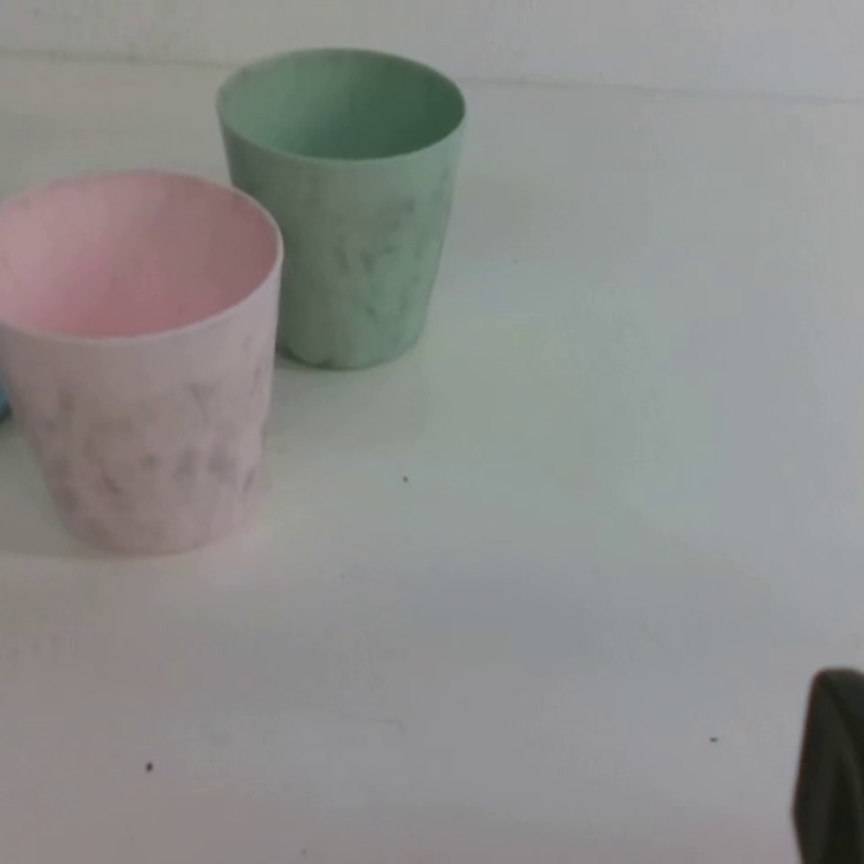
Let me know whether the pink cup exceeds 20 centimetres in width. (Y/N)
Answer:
N
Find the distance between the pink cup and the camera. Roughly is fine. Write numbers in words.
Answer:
Twenty-five centimetres
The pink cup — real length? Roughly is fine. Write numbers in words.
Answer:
Ten centimetres
